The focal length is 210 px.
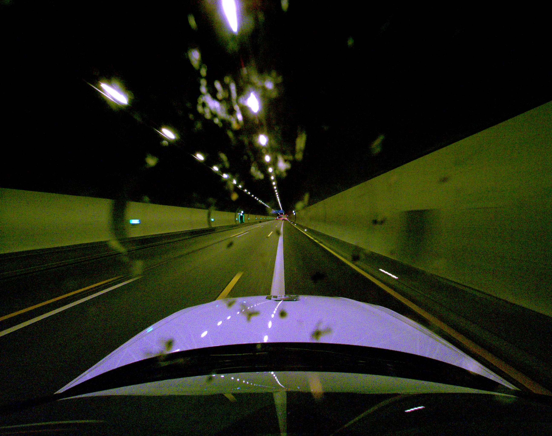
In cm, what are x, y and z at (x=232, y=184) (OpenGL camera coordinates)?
(-801, 539, -3510)

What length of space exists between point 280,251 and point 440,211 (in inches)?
238

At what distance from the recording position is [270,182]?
120ft

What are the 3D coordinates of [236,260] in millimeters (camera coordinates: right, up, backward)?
(-1543, -1540, -7346)

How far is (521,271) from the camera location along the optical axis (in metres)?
3.26

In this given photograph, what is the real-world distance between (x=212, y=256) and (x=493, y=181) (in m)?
8.29

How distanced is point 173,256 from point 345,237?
902 centimetres

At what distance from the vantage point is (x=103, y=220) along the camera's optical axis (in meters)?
14.8

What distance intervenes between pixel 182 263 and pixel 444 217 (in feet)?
25.1

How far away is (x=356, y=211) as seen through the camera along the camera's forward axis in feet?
36.0

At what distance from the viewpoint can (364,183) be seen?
30.8 ft

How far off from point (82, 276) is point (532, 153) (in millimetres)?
9751

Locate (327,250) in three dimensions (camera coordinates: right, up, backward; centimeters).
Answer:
(223, -154, -971)

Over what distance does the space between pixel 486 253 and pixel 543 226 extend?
934 millimetres

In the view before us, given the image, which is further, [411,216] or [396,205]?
[396,205]

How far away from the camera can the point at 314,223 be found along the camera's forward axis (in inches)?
992

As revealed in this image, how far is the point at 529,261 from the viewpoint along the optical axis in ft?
10.5

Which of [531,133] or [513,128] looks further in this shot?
[513,128]

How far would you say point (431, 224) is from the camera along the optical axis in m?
5.39

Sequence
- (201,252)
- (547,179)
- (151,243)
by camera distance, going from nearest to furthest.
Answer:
(547,179) < (201,252) < (151,243)

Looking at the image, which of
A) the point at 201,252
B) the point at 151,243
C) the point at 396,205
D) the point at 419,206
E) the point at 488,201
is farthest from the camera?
the point at 151,243

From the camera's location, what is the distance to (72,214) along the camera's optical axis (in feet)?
41.6
